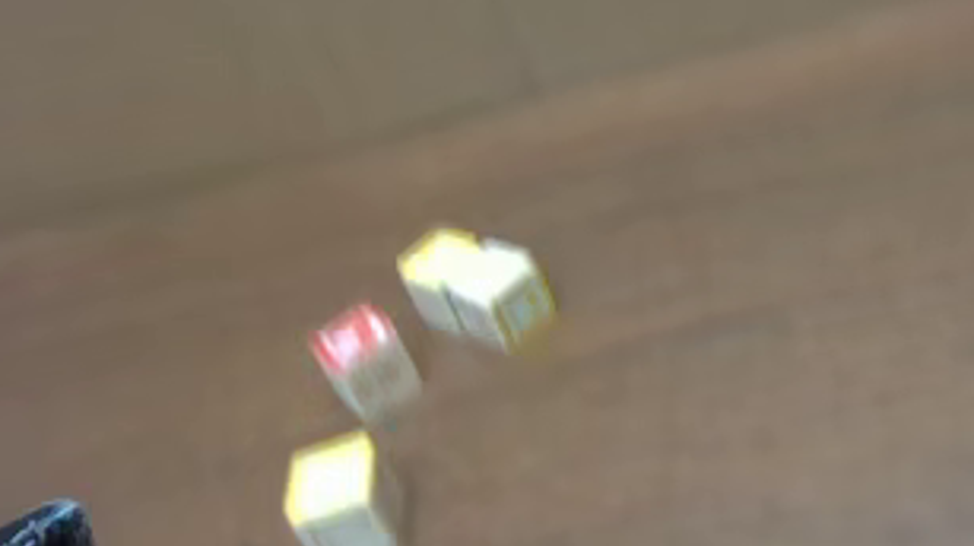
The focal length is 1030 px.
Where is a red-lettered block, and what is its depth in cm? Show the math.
Location: (356, 347)
Edge pixels: (339, 319), (399, 409)
Size in pixels = √((399 - 339)² + (409 - 319)²) = 108 px
Actual size ≈ 4.6 cm
Distance from the camera = focal length × actual size / size in pixels = 1030 × 4.6 / 108 = 43.9 cm
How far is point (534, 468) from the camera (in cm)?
37.9
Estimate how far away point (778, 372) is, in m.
0.379
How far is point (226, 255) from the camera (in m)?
0.621
